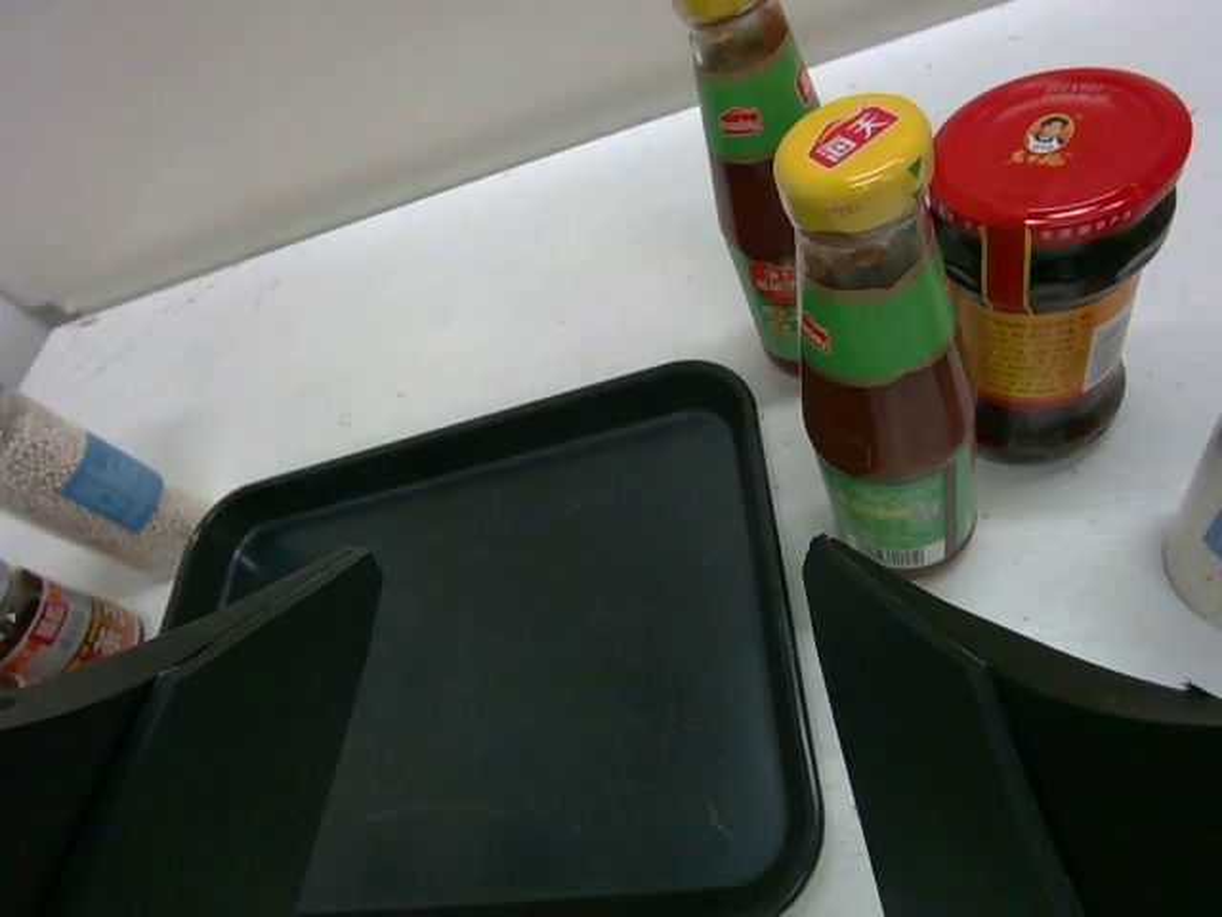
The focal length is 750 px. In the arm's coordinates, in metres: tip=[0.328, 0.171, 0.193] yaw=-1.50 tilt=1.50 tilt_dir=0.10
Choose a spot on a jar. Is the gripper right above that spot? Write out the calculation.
Jar: pixel (1058, 163)
Spot straight below the gripper: (784, 765)
Error right in the picture ≈ 0.123 m
Error up in the picture ≈ 0.116 m
Picture right, in the arm's axes = (cos(yaw), sin(yaw)) = (cos(-1.50), sin(-1.50)) = (0.071, -0.997)
Picture up, in the arm's axes = (-sin(yaw), cos(yaw)) = (0.997, 0.071)
Move = error right × picture right + error up × picture up = 0.123 × (0.071, -0.997) + 0.116 × (0.997, 0.071) = (0.124, -0.114) m
New position = tip + move = (0.328, 0.171) + (0.124, -0.114) = (0.452, 0.057) m
Distance to move = √(0.124² + (-0.114)²) = 0.168 m
Lined up (within 0.02 m)? 0.168 ≥ 0.02, so no
